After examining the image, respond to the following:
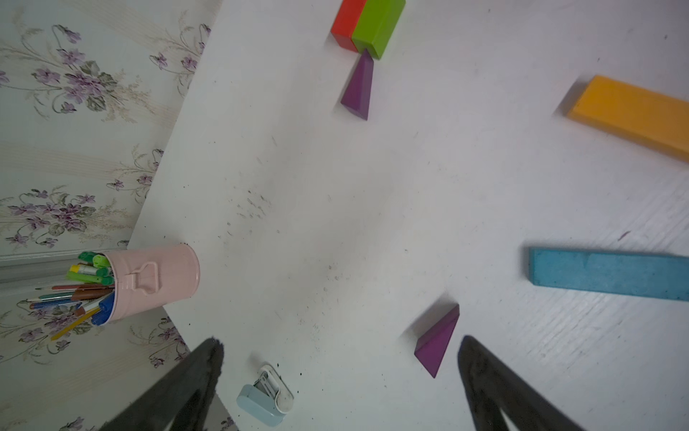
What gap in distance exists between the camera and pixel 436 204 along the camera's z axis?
253mm

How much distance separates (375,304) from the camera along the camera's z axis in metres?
0.279

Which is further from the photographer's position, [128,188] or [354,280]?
[128,188]

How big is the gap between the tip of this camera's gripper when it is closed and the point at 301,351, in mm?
263

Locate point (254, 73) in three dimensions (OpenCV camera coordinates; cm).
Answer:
(-12.9, -19.4, 36.3)

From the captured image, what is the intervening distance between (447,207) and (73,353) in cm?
59.0

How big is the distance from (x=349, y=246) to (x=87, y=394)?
1.467ft

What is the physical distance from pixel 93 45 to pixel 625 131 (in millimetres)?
612

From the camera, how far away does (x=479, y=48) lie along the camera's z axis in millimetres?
237

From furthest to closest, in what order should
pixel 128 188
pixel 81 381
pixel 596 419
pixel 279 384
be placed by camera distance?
pixel 128 188 → pixel 81 381 → pixel 279 384 → pixel 596 419

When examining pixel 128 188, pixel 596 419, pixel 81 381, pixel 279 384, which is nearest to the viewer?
pixel 596 419

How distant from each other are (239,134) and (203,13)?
22.2 centimetres

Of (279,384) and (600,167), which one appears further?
(279,384)

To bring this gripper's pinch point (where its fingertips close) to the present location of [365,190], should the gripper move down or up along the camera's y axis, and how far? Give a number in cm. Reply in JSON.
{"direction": "up", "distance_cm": 7.4}

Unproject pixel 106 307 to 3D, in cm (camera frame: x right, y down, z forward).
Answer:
(-29.5, 11.2, 30.4)

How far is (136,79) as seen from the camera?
395 millimetres

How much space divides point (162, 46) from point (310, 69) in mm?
274

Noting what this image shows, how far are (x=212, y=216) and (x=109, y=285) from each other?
0.507ft

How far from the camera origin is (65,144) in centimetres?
37.3

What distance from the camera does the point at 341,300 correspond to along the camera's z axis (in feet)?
0.978

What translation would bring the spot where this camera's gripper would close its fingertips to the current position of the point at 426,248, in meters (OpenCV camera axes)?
(0.091, -0.015, 0.161)

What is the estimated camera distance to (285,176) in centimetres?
33.6

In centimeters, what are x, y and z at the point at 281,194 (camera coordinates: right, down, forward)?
(-8.3, -2.3, 33.9)

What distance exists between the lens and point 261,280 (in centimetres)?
35.3

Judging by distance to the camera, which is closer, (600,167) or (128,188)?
(600,167)

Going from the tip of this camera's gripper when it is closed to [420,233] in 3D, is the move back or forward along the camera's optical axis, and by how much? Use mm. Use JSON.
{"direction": "forward", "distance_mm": 164}

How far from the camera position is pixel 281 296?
0.337m
